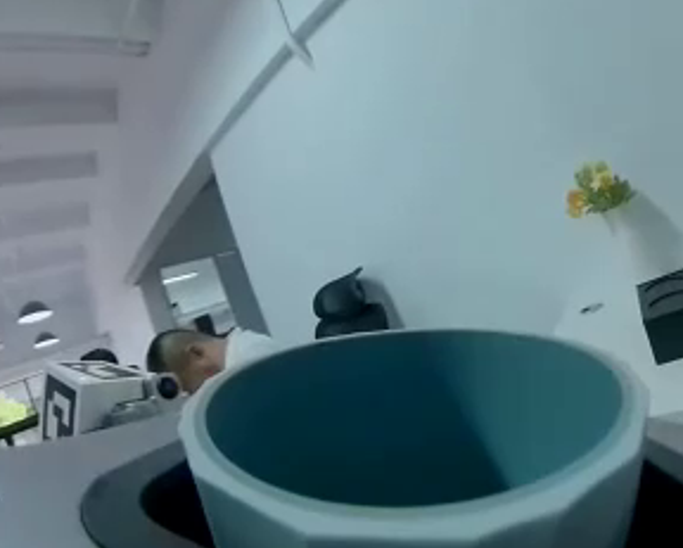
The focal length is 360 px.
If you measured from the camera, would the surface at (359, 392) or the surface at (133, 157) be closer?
Going with the surface at (359, 392).
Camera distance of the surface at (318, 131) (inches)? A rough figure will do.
I'd say 55 inches.
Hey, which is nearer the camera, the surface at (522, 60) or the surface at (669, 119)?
It looks like the surface at (669, 119) is nearer.
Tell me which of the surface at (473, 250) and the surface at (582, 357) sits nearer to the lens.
The surface at (582, 357), I think.
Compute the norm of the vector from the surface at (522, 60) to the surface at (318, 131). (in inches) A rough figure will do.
roughly 34 inches
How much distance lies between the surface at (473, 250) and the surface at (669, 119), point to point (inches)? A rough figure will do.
My estimate is 27 inches.
